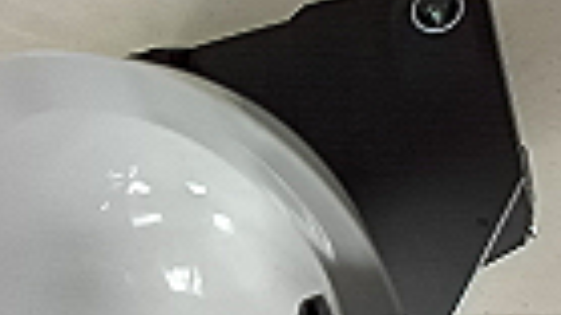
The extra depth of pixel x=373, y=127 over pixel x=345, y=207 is 9.9 inches.
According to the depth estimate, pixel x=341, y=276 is 6.1 inches from the camera.
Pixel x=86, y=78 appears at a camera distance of 5.7 inches.
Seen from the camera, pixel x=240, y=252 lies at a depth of 6.8 inches.
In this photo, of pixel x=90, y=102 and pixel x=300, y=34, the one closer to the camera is pixel x=90, y=102.
